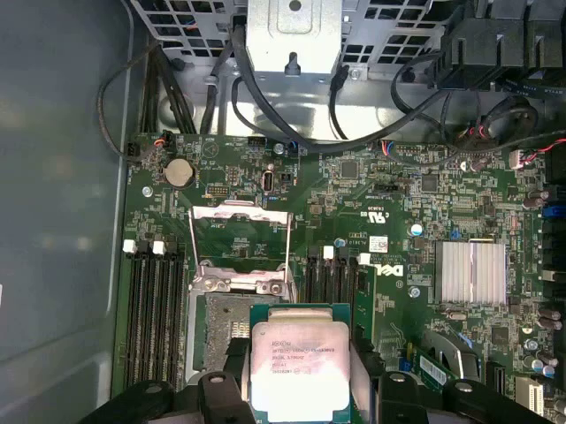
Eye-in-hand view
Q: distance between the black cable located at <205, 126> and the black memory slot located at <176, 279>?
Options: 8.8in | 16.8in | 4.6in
4.6in
